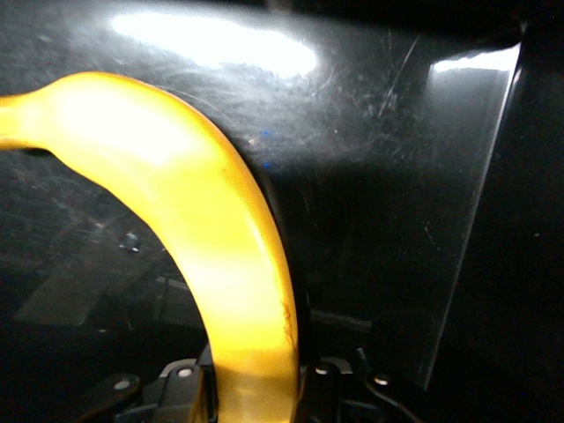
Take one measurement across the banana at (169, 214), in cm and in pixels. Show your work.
Real size ≈ 12.3 cm
Opposite edges: (61, 78), (298, 374)
Size in the image = sqrt((298 - 61)^2 + (374 - 78)^2) = 379 px
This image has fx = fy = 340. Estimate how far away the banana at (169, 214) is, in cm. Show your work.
Distance from the camera = focal length * real size / size in the image = 340 * 12.3 / 379 = 11.0 cm
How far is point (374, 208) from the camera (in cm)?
14.7
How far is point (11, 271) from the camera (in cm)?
15.0
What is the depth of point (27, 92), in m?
0.13
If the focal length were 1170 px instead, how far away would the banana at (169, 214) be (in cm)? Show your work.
Distance from the camera = focal length * real size / size in the image = 1170 * 12.3 / 379 = 38.0 cm
